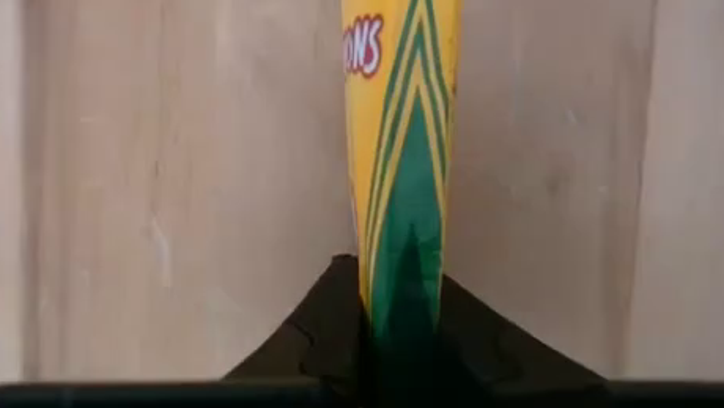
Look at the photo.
### What depth would a depth sensor at the camera report for the table seen at (112,145) in centimetres? Reply in plain English.
Around 10.9cm.

### Checking: how far is the spot at pixel (291,98) from my camera right now in centimetres? Reply in plain English.
The camera is 10.7cm from the spot at pixel (291,98).

### Tell which is farther away: the spot at pixel (680,174) or the spot at pixel (285,347). Reply in plain English.
Probably the spot at pixel (680,174).

